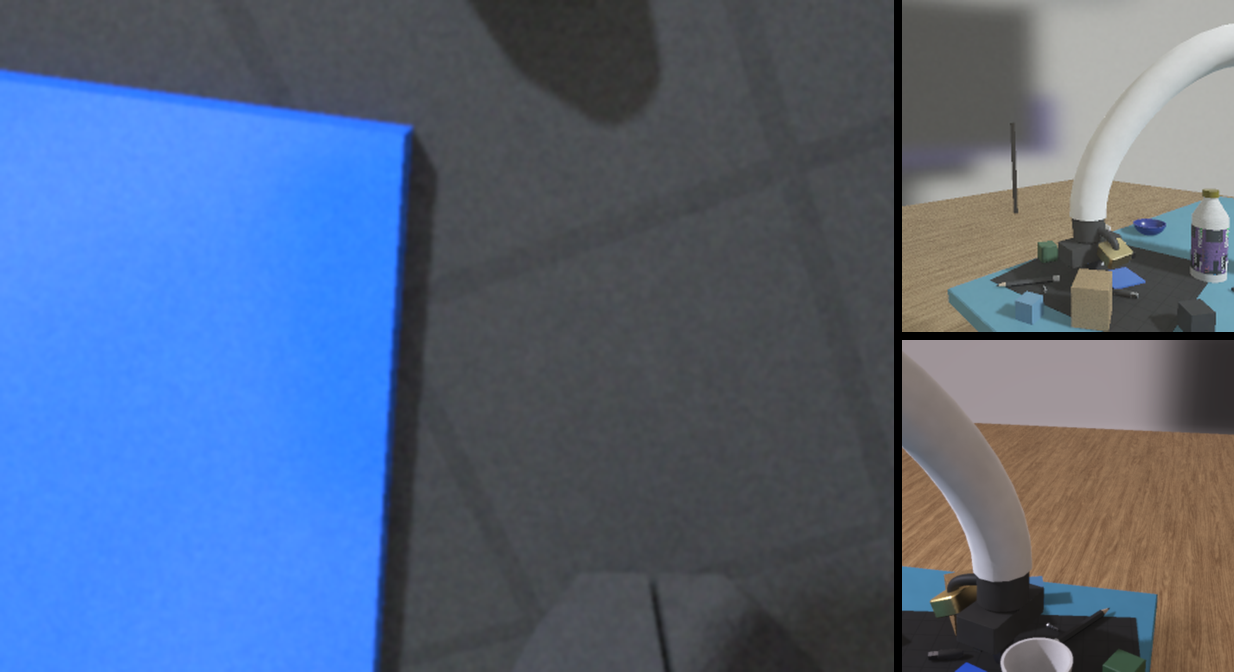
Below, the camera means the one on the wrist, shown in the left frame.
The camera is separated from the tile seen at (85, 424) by 7.8 cm.
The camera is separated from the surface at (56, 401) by 7.8 cm.
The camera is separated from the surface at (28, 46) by 6.9 cm.
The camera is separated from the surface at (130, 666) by 8.9 cm.
